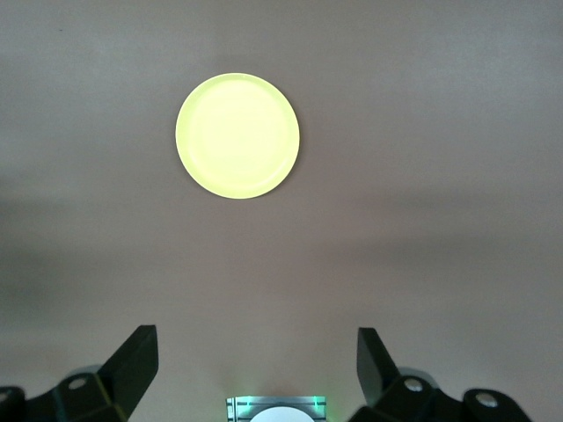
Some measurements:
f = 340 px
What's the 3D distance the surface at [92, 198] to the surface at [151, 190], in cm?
9.9 cm
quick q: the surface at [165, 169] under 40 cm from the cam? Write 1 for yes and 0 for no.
0
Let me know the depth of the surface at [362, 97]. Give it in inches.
20.0 in
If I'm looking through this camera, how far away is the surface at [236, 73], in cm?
48.6 cm
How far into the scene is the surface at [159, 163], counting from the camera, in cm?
53.6 cm
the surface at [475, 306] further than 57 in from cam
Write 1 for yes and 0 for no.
0
